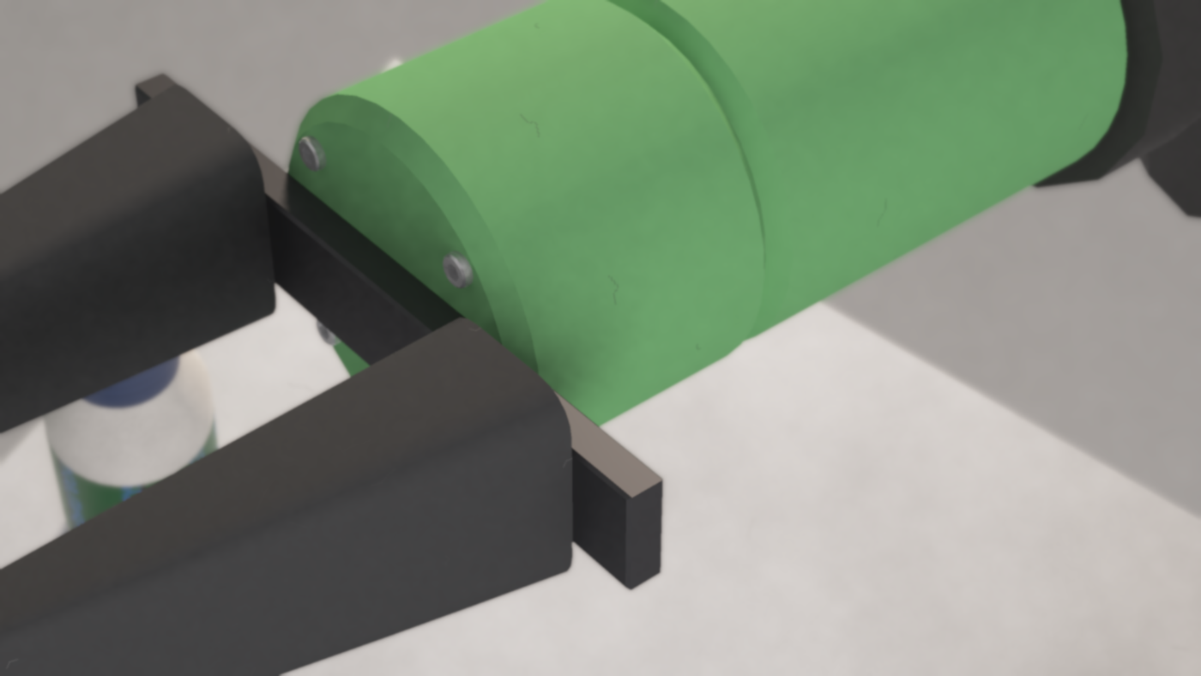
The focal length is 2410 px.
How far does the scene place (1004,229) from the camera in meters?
1.919

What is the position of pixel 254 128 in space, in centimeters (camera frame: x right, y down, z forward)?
(-27.5, -16.7, 192.1)

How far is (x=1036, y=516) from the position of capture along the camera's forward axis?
69.8 centimetres

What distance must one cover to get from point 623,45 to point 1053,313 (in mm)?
1579

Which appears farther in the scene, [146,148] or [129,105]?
[129,105]

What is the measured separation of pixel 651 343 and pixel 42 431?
39.4cm

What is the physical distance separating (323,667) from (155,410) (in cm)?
9.5

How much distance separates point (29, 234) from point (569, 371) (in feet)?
0.248

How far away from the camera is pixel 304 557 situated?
0.290 metres

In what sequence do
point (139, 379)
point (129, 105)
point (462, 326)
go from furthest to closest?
1. point (129, 105)
2. point (139, 379)
3. point (462, 326)

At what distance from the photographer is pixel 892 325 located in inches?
73.18

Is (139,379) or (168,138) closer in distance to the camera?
(168,138)

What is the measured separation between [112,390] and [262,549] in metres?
0.315

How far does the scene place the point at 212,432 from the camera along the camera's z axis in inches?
24.80

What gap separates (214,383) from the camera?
0.703 metres

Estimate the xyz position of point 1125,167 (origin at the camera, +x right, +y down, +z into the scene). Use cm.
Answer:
(42.7, -13.8, 196.3)

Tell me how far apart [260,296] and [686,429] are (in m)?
0.361

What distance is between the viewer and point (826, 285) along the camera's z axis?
35.9cm

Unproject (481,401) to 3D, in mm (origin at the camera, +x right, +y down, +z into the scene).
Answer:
(-15, 8, 299)

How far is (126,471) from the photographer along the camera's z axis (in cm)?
61.0

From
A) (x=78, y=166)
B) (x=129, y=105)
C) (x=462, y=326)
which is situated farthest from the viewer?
(x=129, y=105)

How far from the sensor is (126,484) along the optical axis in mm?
615
